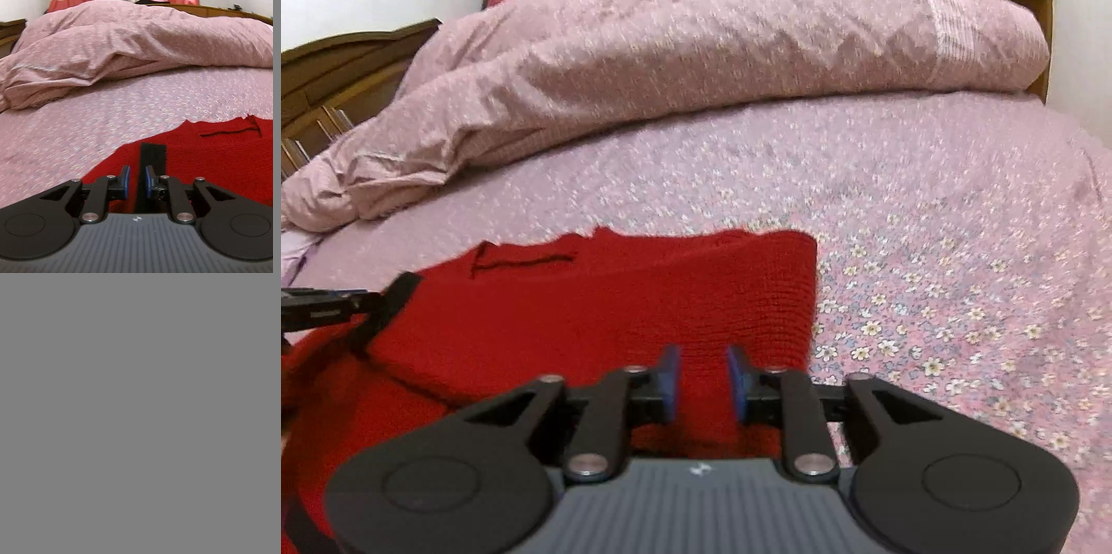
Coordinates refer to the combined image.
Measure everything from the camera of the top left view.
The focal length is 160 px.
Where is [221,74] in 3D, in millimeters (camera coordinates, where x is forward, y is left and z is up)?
(412, -257, 186)

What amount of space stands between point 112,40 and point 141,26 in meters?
0.093

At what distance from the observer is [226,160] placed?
19.9cm

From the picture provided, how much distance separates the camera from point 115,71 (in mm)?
408

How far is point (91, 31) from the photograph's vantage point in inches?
16.45

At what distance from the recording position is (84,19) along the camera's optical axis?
647 millimetres

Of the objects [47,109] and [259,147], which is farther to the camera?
[47,109]

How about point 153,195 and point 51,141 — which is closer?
point 153,195

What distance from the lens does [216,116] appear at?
0.285 metres

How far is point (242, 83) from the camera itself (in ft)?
1.204

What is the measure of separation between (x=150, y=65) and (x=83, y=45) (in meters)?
0.207

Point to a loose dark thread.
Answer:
(234, 131)

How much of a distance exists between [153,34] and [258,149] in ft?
1.231

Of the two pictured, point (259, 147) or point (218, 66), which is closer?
point (259, 147)

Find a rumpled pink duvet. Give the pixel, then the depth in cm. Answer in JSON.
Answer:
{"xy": [138, 46], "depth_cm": 37.6}

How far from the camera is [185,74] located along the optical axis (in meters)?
0.423

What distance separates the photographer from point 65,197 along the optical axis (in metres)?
0.073

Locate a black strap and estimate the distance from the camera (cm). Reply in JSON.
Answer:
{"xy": [152, 160], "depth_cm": 20.5}

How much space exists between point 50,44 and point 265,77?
70.8 cm

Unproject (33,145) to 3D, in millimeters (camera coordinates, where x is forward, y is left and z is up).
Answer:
(287, 217, -20)
